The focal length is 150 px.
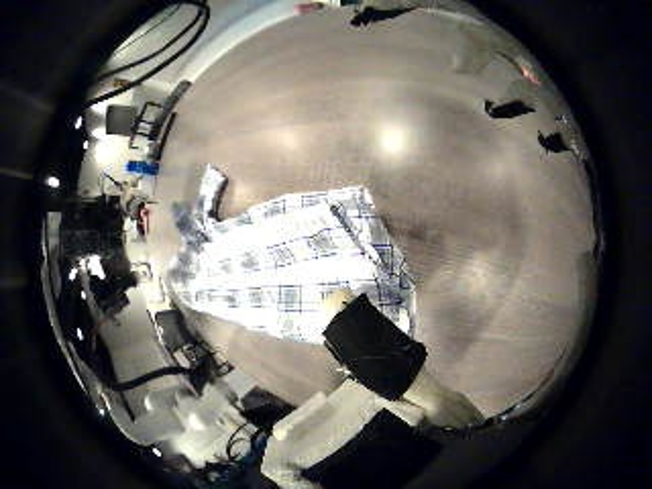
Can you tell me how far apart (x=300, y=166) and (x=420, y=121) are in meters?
0.169

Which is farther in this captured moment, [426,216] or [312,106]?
[312,106]

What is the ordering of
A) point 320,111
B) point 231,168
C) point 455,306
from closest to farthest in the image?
point 455,306 < point 320,111 < point 231,168

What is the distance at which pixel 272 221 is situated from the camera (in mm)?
182

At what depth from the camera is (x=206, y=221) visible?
0.264 m

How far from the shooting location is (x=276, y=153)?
0.707ft

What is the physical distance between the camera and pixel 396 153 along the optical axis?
0.151m

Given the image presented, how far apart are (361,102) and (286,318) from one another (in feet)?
1.014

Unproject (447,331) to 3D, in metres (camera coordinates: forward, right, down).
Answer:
(0.137, 0.158, 0.113)

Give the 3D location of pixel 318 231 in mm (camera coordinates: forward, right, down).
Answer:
(164, -2, -10)

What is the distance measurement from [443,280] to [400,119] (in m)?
0.198

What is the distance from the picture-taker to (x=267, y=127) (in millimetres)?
220

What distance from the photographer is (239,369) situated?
1.065 feet

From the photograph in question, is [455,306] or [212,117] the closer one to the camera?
[455,306]

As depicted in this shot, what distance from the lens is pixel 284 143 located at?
209mm

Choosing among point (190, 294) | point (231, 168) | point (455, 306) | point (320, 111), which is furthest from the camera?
point (190, 294)

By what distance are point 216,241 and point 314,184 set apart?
196 mm

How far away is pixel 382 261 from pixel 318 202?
9.6 cm

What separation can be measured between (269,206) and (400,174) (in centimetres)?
16.9

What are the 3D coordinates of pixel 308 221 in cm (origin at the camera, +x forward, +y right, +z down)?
(16.3, -1.3, -2.1)

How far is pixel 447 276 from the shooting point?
0.454 ft

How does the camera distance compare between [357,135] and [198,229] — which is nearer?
[357,135]

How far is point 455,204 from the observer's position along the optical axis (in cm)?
13.0
